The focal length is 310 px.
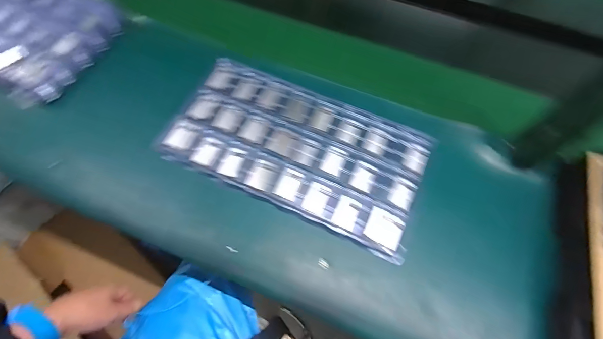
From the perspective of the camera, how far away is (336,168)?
46.5 centimetres

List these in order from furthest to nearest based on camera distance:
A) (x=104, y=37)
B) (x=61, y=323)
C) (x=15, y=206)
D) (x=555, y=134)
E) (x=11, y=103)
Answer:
1. (x=15, y=206)
2. (x=104, y=37)
3. (x=11, y=103)
4. (x=555, y=134)
5. (x=61, y=323)

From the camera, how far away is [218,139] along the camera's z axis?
48.0 cm

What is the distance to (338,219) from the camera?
0.434 meters

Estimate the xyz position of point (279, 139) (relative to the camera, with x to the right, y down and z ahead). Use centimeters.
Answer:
(-3.5, -4.6, 48.4)

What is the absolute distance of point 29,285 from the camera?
78.8cm

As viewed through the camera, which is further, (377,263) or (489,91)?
(489,91)

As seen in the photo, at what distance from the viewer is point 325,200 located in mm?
442

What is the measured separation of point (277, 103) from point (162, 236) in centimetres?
26.7

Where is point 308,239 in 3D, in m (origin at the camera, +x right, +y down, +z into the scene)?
(0.009, 0.096, 0.423)

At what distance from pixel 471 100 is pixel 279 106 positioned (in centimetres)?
37.4

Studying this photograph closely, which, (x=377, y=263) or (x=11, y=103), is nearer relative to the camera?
(x=377, y=263)

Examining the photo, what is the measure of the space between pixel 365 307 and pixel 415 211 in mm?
152

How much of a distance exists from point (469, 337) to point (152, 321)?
42.7 cm

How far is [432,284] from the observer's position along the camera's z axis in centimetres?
40.5

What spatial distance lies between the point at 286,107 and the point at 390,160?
7.34 inches

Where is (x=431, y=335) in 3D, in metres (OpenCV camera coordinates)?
(0.159, 0.203, 0.379)

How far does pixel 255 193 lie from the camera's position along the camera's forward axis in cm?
44.4

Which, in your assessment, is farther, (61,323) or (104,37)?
(104,37)

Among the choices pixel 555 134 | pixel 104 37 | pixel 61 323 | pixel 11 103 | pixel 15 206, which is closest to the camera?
pixel 61 323

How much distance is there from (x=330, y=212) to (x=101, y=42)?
1.607 ft

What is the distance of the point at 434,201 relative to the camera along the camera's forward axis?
1.496 ft

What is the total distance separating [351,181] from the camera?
45.9cm
